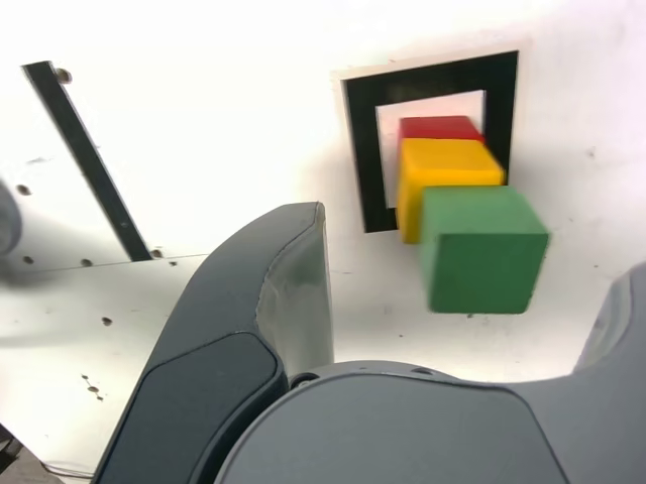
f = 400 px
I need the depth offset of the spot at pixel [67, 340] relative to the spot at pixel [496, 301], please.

22.7 centimeters behind.

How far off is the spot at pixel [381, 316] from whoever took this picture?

The depth is 33.0 centimeters.

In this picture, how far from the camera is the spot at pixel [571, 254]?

It's about 28.2 centimeters away.

